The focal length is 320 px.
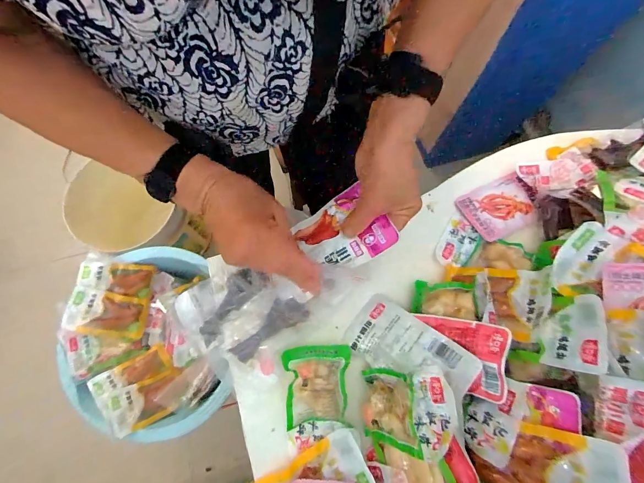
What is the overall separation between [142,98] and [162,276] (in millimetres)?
502

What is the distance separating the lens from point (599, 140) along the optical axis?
490mm

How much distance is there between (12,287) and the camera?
3.839ft

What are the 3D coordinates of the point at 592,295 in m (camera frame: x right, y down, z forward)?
(0.286, 0.057, 0.335)

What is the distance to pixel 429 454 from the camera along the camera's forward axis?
289 millimetres

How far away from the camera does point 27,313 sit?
120.0 centimetres

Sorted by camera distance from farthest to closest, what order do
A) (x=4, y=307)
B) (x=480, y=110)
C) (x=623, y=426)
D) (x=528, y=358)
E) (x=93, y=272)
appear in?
(x=4, y=307), (x=93, y=272), (x=480, y=110), (x=528, y=358), (x=623, y=426)

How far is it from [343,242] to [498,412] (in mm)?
231

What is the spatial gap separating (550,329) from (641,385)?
0.08 m

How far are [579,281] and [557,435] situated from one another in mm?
160

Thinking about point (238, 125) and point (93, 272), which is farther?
point (93, 272)

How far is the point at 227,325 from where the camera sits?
37.6 centimetres

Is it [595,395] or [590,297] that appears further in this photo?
[590,297]

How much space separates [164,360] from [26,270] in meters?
0.96

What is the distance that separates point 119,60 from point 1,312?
137.6 cm

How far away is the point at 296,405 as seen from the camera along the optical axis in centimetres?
35.9

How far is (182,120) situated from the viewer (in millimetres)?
315

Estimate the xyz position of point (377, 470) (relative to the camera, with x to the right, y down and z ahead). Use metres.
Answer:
(0.060, 0.247, 0.341)

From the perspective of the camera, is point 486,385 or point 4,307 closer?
point 486,385

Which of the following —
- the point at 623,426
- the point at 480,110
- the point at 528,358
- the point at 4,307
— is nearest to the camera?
the point at 623,426

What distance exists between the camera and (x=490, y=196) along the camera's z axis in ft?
1.49

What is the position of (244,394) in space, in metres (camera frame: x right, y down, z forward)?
(-0.090, 0.177, 0.366)

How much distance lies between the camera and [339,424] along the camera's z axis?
0.36m
